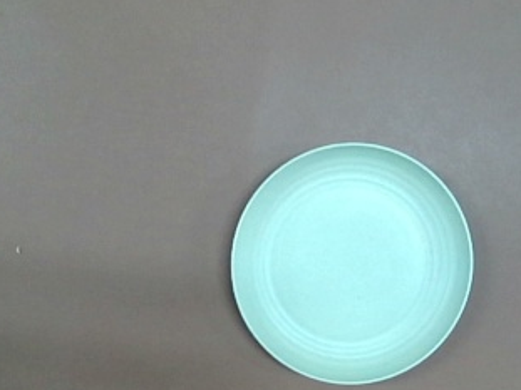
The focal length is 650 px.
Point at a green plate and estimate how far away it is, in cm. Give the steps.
Position in the image: (354, 258)
Opposite edges: (244, 210), (458, 317)
Size in the image = sqrt((458 - 244)^2 + (317 - 210)^2) = 239 px
Physical size ≈ 22.4 cm
Distance from the camera = focal length * physical size / size in the image = 650 * 22.4 / 239 = 60.9 cm
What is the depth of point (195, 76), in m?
0.596
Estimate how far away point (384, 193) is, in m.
0.609
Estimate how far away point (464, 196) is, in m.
0.614
